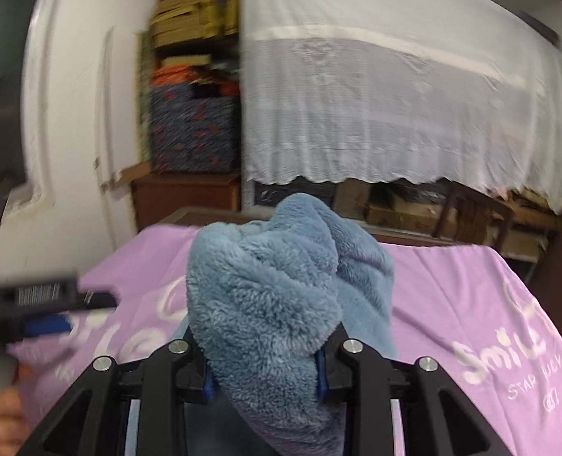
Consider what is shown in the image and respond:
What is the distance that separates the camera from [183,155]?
1.341 m

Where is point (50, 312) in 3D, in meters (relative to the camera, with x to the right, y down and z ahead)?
(-0.129, 0.047, 0.093)

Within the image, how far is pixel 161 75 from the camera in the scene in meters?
1.191

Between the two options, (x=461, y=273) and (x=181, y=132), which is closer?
(x=461, y=273)

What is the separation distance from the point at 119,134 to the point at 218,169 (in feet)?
1.960

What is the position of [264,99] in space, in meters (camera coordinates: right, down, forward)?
(-0.063, -0.554, 0.998)

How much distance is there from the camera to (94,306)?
0.125 metres

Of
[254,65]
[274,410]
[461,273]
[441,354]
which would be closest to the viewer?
[274,410]

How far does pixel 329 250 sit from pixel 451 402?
0.247 ft

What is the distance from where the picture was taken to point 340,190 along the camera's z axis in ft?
4.021

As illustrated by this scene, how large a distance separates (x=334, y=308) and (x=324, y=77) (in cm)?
107.9

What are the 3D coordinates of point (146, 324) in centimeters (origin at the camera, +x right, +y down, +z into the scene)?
(-18.0, 12.9, 29.2)

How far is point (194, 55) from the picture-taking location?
1.174 metres

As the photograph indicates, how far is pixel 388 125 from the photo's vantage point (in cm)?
97.8

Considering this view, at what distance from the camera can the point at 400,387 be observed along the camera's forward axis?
67 mm

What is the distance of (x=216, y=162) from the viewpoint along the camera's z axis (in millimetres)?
1331

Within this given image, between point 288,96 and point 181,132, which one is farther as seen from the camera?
point 181,132

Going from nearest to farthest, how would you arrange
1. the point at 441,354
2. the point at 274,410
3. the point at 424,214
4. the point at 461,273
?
1. the point at 274,410
2. the point at 441,354
3. the point at 461,273
4. the point at 424,214

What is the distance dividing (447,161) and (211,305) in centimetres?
127.8

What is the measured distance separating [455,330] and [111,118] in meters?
1.509

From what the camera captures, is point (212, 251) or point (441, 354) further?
point (441, 354)

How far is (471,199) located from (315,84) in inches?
31.81

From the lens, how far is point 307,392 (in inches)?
2.97
